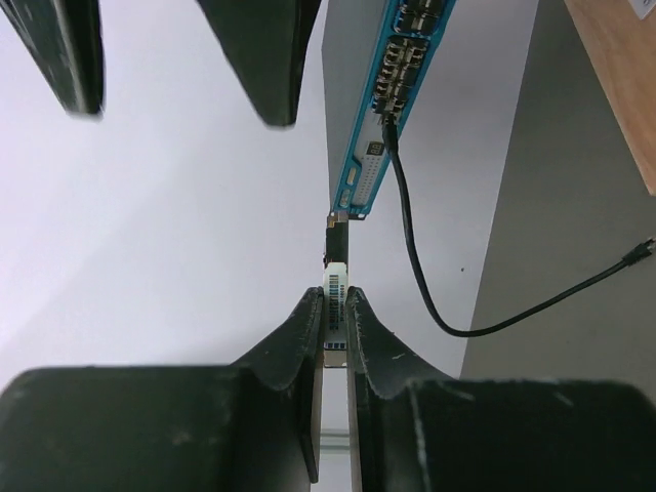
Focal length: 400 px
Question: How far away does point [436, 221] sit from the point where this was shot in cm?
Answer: Approximately 67.6 cm.

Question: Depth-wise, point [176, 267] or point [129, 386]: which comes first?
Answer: The nearer one is point [129, 386].

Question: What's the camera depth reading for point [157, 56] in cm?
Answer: Close to 57.5 cm.

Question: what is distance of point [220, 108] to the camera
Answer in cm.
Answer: Maybe 59.9 cm.

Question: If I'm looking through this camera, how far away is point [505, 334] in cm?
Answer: Approximately 61.0 cm.

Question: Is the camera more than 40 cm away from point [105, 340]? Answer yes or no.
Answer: yes

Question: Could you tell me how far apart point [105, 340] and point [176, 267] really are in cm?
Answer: That's roughly 18.1 cm.

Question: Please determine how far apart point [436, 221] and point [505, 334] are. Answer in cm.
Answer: 20.9 cm or so.

